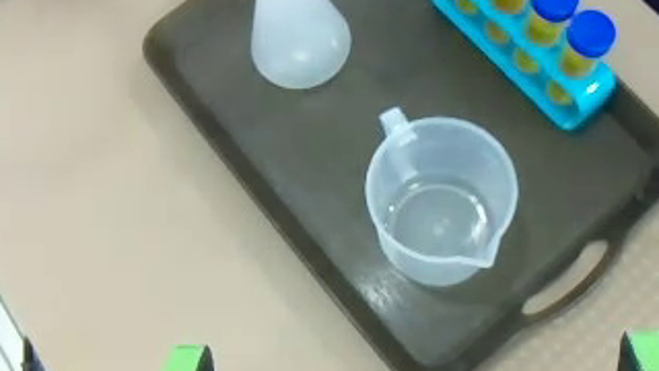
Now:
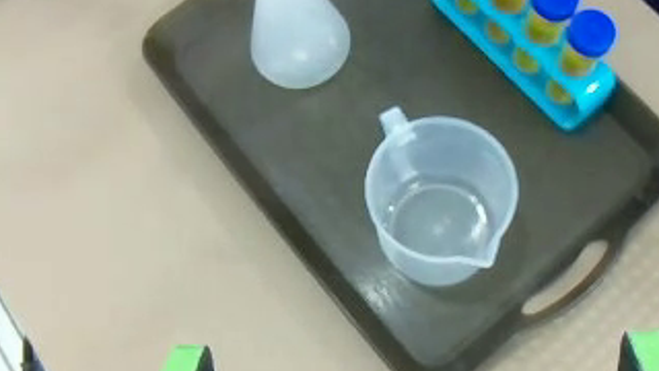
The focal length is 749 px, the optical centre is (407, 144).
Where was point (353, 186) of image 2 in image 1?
[353, 186]
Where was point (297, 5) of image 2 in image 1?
[298, 5]
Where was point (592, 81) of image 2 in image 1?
[592, 81]
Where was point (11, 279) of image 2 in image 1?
[11, 279]
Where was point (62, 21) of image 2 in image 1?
[63, 21]
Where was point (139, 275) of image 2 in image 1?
[139, 275]
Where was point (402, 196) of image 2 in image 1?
[402, 197]
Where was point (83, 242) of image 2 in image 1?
[84, 242]
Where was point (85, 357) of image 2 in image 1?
[86, 357]
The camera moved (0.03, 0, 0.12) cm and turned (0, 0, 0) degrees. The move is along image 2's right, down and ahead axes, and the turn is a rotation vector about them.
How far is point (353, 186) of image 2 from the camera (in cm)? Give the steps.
In image 1: (353, 186)
Lens distortion: small
Without the rotation = (353, 186) rotated by (0, 0, 0) degrees = (353, 186)
Shift in x = 353 - 353 = 0 px, too small to triangulate
Estimated depth ≈ 58.5 cm
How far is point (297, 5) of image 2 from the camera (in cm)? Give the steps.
In image 1: (298, 5)
Lens distortion: small
Without the rotation = (298, 5) rotated by (0, 0, 0) degrees = (298, 5)
Shift in x = 298 - 297 = 1 px, too small to triangulate
Estimated depth ≈ 53.3 cm
